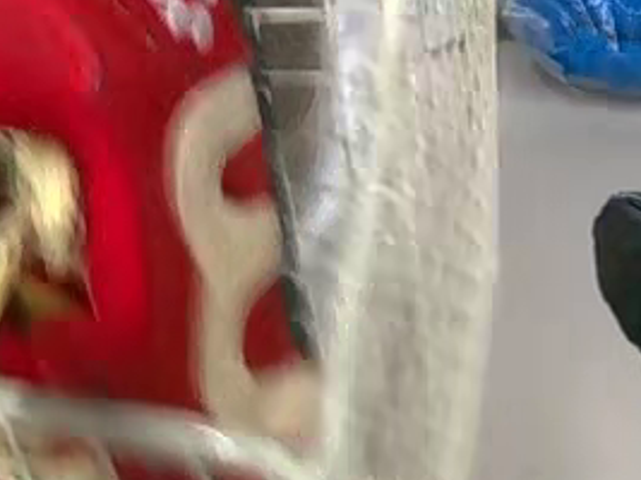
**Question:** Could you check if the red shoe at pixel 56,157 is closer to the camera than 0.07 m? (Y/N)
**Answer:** N.

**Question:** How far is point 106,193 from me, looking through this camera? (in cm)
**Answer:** Approximately 10.8 cm.

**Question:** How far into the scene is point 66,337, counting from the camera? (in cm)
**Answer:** Approximately 11.5 cm.

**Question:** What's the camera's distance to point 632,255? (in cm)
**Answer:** Its depth is about 10.1 cm.

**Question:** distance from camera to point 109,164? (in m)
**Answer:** Its depth is about 0.107 m.

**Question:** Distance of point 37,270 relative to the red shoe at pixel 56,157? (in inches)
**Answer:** It comes to 0.6 in.

